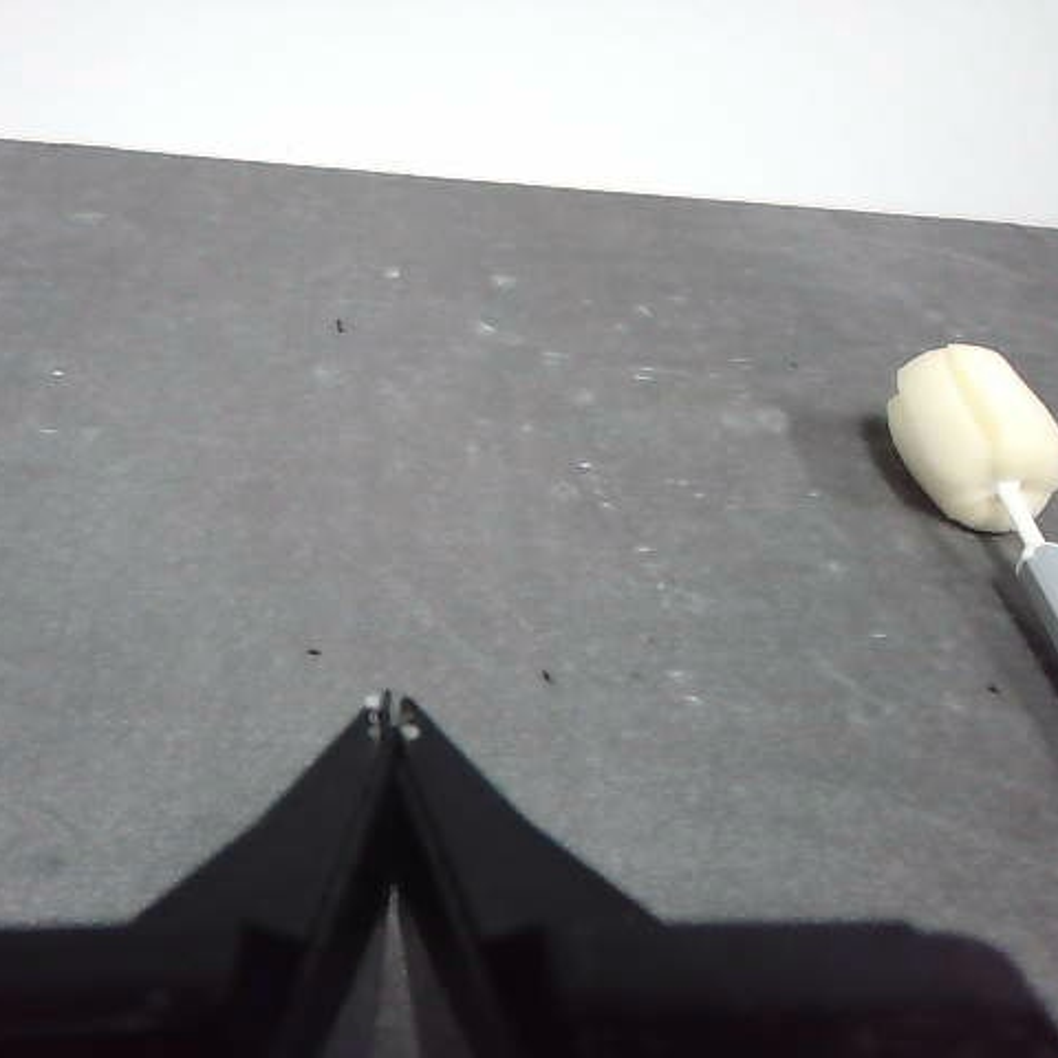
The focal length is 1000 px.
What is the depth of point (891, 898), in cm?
25.5
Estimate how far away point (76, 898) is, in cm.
23.4
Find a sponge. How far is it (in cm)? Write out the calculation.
Position in the image: (970, 428)
Edge pixels: (911, 359), (1038, 512)
Apparent size = √((1038 - 911)² + (512 - 359)²) = 199 px
Physical size ≈ 7.9 cm
Depth = focal length × physical size / apparent size = 1000 × 7.9 / 199 = 39.7 cm
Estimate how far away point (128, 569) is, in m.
0.333
